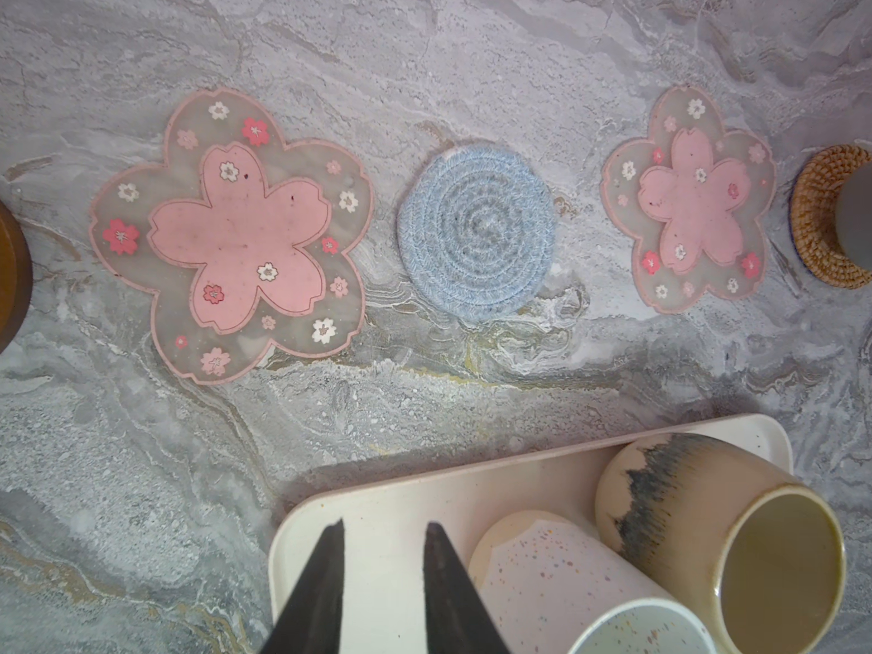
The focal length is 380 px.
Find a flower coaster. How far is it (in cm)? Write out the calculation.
Pixel: (230, 231)
Opposite edges: (153, 293), (359, 164)
Size in pixels = sqrt((359 - 153)^2 + (293 - 164)^2) = 243 px
Actual size: about 13.8 cm
Depth = focal length * actual size / size in pixels = 380 * 13.8 / 243 = 21.6 cm
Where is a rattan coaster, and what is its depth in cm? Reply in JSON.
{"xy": [829, 168], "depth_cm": 30.0}
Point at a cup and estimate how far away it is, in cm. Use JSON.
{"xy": [710, 519], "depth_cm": 17.9}
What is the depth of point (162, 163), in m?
0.21
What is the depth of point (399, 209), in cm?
23.1
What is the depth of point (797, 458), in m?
0.30
